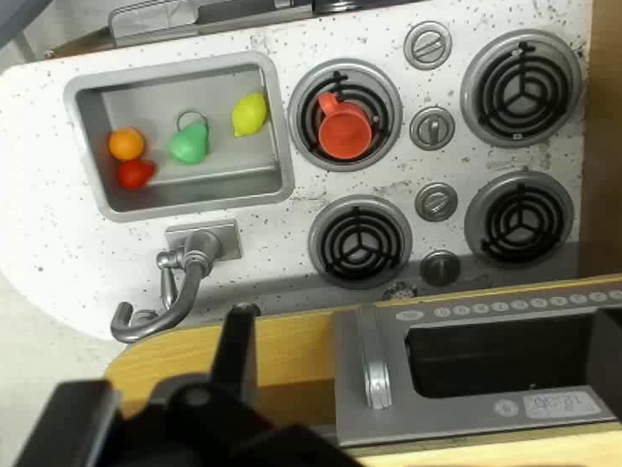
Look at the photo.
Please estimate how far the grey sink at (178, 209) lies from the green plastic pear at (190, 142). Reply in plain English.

Roughly 8.4 centimetres.

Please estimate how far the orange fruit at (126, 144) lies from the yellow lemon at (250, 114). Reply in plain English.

Roughly 15.7 centimetres.

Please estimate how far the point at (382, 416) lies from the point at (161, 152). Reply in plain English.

Roughly 51.1 centimetres.

